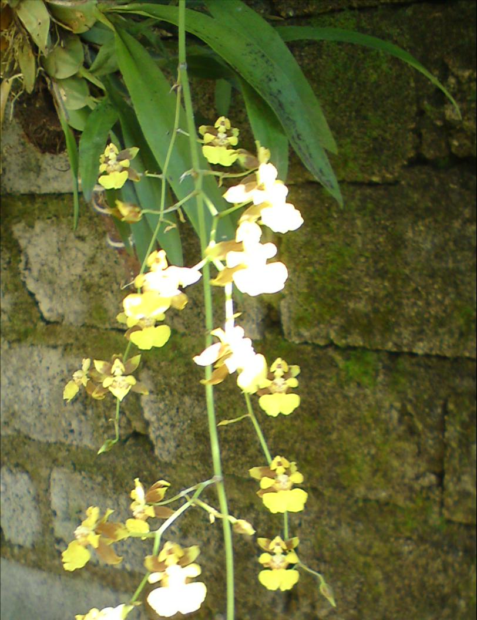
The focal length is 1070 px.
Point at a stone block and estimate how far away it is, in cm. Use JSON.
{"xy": [386, 266], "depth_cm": 88.2}
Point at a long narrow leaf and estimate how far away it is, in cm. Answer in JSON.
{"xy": [261, 80], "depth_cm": 70.2}
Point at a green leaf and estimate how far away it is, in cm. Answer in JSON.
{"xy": [162, 125], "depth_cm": 72.2}
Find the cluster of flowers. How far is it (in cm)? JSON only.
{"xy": [219, 354], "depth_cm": 56.0}
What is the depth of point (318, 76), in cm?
87.7
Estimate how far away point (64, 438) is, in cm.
105.6
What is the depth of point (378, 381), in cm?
90.2
